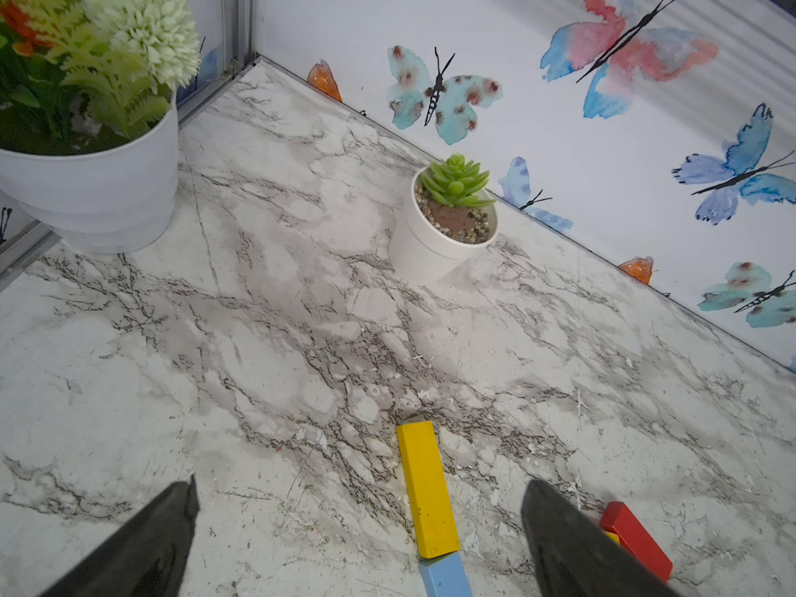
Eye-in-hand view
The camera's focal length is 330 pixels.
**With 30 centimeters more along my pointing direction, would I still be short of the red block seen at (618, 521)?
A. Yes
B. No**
B. No

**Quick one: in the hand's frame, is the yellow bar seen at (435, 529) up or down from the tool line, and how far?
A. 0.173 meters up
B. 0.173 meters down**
B. 0.173 meters down

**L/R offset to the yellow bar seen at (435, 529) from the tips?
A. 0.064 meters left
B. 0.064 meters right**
B. 0.064 meters right

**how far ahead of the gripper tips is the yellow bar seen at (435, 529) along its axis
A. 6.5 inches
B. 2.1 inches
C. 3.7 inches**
C. 3.7 inches

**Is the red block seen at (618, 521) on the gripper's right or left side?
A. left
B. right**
B. right

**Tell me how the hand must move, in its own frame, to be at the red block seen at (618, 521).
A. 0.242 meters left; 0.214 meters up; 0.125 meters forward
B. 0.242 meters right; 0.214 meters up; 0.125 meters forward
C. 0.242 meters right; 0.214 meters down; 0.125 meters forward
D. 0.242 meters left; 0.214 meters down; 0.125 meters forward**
C. 0.242 meters right; 0.214 meters down; 0.125 meters forward

